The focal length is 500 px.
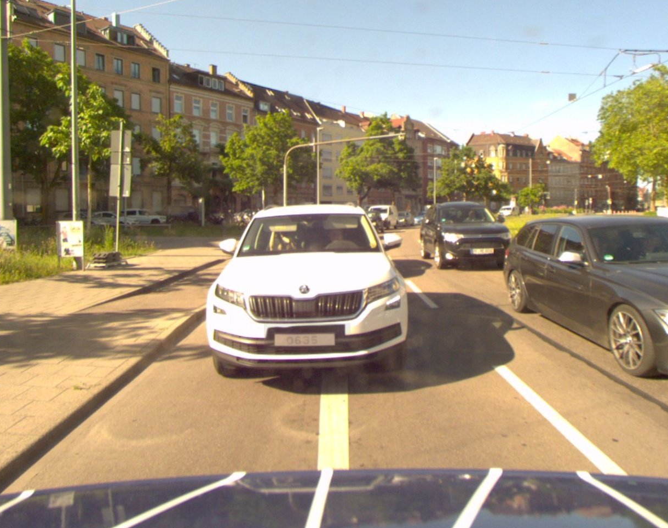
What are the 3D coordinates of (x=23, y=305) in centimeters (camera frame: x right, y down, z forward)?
(-539, 69, 871)

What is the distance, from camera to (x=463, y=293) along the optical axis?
9.67 meters

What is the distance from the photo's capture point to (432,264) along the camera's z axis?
1443cm

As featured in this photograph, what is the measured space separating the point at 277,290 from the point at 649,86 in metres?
63.5

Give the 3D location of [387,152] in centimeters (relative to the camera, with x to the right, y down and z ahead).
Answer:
(635, -1308, 5704)

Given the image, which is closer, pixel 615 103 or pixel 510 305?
pixel 510 305

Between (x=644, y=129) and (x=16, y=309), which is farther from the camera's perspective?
(x=644, y=129)

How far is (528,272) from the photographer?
6661mm

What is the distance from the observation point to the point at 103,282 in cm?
1150

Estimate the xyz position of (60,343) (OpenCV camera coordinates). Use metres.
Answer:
(-3.44, 0.97, 6.37)

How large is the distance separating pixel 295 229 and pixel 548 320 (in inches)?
127

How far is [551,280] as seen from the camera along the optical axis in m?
5.97

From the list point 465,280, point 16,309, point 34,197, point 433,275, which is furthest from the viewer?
point 34,197

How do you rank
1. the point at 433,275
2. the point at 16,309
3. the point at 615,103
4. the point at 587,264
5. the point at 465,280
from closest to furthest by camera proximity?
the point at 587,264 → the point at 16,309 → the point at 465,280 → the point at 433,275 → the point at 615,103

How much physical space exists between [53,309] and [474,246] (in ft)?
28.2

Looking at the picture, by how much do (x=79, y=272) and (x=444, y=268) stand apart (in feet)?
30.1

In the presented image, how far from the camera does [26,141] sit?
27279mm

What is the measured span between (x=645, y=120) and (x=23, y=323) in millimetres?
67335

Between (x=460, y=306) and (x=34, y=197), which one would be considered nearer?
(x=460, y=306)

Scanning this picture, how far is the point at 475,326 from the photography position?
280 inches

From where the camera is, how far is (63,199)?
46711 millimetres

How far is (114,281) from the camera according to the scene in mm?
11702

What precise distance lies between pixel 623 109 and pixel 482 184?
25288mm
